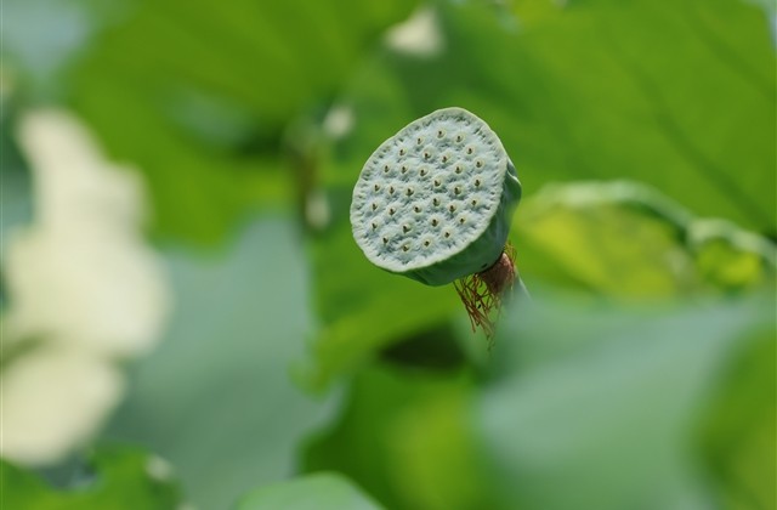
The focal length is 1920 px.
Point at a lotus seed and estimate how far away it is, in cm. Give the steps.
Location: (434, 191)
Endpoints: (387, 270), (487, 125)
Size in the image = √((487 − 387)² + (270 − 125)²) = 176 px
Real size ≈ 9.0 cm
Distance from the camera = focal length × real size / size in the image = 1920 × 9.0 / 176 = 98.2 cm
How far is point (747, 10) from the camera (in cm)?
116.3
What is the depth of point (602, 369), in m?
0.94
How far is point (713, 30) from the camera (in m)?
1.18
